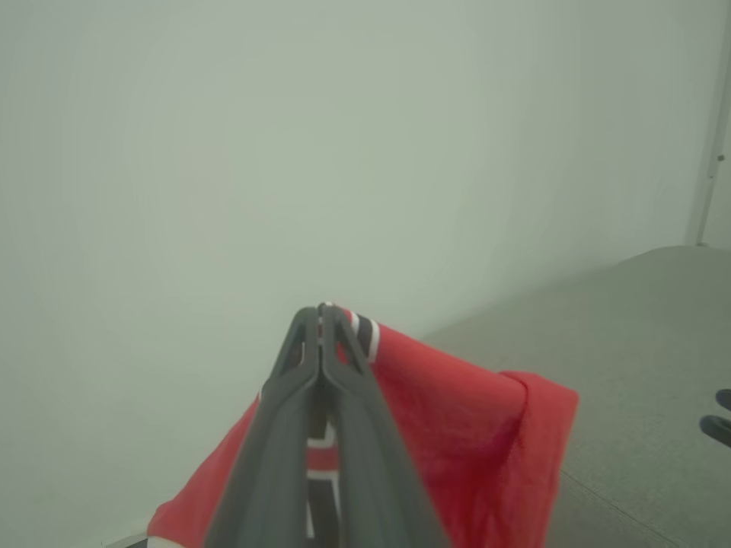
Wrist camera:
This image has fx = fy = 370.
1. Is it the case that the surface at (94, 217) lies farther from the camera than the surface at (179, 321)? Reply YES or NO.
NO
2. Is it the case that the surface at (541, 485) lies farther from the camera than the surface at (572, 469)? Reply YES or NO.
NO
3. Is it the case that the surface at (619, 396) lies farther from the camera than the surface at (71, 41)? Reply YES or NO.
YES
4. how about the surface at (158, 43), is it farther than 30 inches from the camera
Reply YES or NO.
NO
